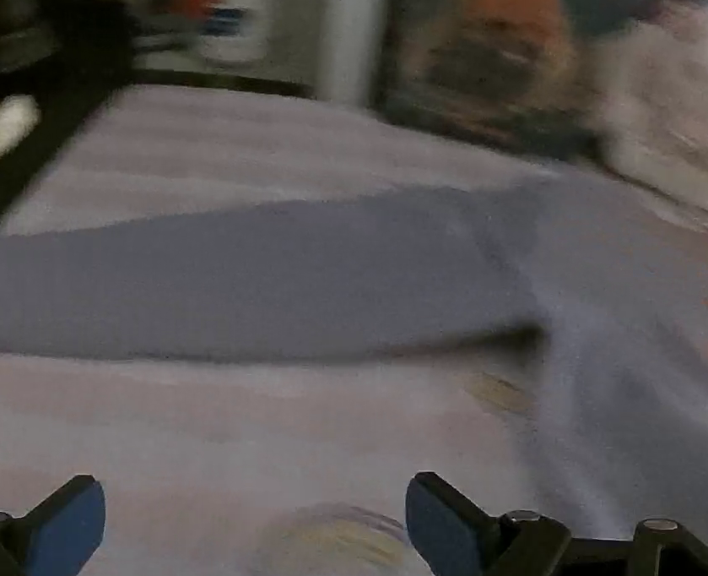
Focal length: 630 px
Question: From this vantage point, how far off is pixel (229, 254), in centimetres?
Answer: 32.6 cm from the camera.

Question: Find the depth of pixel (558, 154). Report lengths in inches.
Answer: Close to 19.8 in.

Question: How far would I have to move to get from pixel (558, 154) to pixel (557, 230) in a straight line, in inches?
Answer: It's about 5.8 in.

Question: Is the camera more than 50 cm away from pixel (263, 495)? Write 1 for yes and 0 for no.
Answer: 0

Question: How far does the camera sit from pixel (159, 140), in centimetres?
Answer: The camera is 42.9 cm from pixel (159, 140).

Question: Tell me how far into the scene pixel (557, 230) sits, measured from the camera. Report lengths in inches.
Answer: Pixel (557, 230) sits about 15.1 in away.

